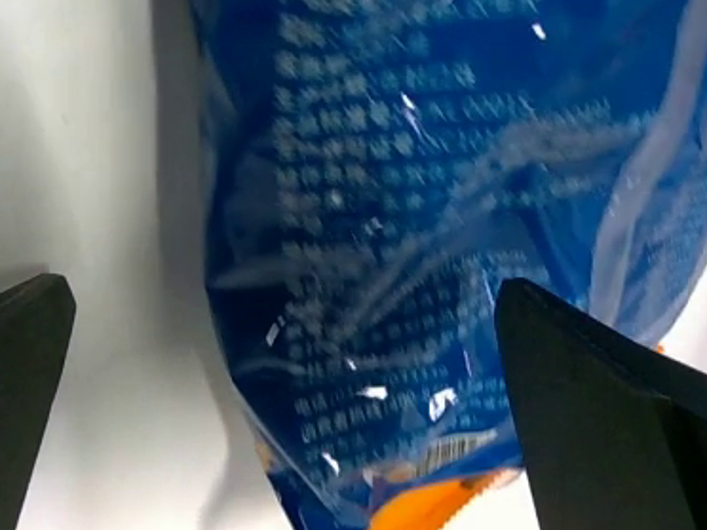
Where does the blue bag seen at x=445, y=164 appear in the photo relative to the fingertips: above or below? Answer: above
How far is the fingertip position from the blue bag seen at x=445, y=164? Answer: 4.2 cm
